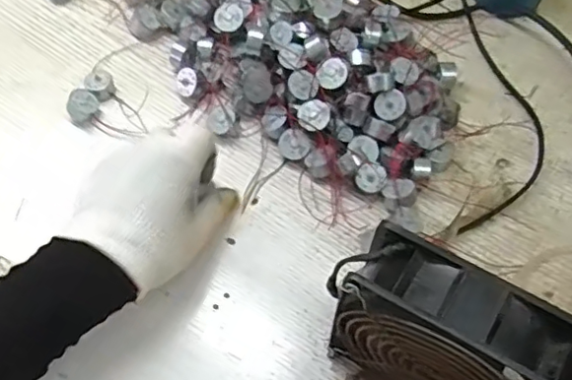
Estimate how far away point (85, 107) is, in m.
0.476
